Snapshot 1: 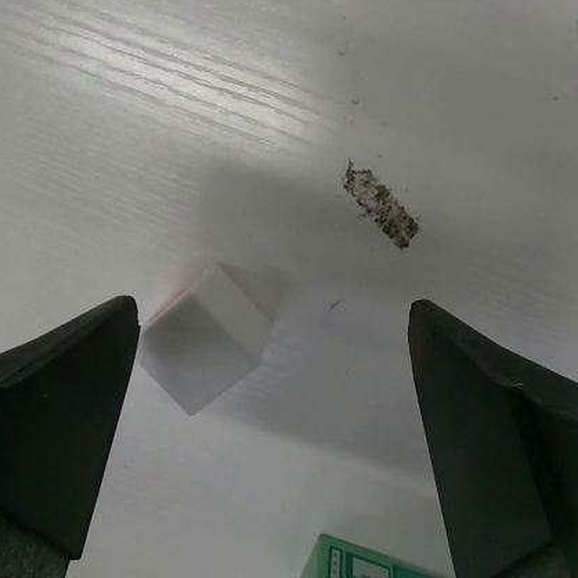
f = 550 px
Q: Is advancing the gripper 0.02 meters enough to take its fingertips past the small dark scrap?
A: No
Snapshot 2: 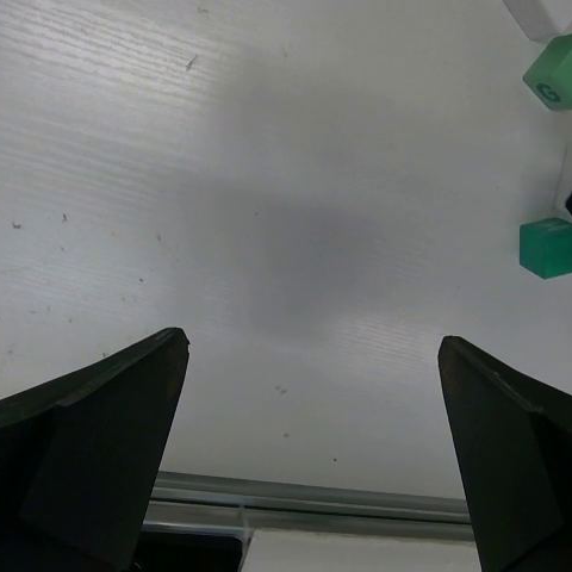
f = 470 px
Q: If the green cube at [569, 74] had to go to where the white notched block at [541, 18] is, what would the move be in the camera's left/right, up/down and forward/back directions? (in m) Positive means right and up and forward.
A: -0.018, +0.027, -0.006
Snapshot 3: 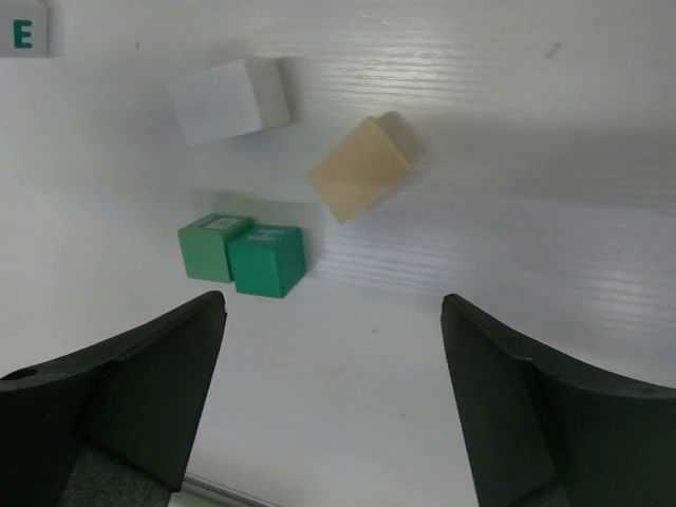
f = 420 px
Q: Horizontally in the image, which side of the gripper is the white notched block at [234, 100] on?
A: left
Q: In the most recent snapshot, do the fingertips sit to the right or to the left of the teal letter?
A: right
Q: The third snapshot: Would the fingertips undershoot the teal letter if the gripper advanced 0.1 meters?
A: Yes
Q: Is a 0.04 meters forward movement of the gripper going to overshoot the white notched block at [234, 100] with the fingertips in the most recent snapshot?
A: No
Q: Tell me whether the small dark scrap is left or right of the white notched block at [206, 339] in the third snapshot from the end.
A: right
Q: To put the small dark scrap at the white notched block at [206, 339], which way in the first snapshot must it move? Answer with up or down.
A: down
